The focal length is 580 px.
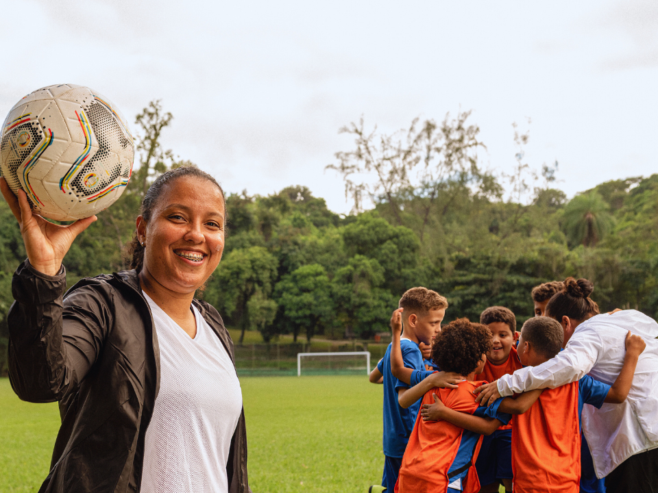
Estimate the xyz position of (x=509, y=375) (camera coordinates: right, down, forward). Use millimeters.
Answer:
(918, 656, 2940)

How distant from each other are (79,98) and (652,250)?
1669 inches

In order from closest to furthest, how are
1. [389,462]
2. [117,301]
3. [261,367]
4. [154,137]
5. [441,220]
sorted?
1. [117,301]
2. [389,462]
3. [154,137]
4. [261,367]
5. [441,220]

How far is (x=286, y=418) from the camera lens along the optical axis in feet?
37.6

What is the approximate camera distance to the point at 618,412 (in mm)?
3196

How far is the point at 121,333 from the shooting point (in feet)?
5.03

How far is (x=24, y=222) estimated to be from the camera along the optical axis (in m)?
1.34

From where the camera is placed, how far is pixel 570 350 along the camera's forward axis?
300 centimetres

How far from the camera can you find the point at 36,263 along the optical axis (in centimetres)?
127

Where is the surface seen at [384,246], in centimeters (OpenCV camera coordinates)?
(323, 2, 3385)

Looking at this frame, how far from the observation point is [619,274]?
3507 cm

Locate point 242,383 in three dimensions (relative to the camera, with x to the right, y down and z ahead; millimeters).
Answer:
(-3530, 5620, 23874)

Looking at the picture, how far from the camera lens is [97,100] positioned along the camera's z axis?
1.74 metres

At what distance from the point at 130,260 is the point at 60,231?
2.66 ft

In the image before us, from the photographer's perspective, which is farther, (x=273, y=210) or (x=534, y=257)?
(x=273, y=210)

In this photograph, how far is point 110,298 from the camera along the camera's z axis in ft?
5.17

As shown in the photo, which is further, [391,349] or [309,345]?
[309,345]

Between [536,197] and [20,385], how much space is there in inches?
1506

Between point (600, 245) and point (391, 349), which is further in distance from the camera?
point (600, 245)

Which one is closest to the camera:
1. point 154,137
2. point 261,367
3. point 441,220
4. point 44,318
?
point 44,318

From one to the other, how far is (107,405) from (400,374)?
7.38 ft

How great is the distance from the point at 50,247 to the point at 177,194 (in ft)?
1.87

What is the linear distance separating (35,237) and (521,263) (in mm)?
32790
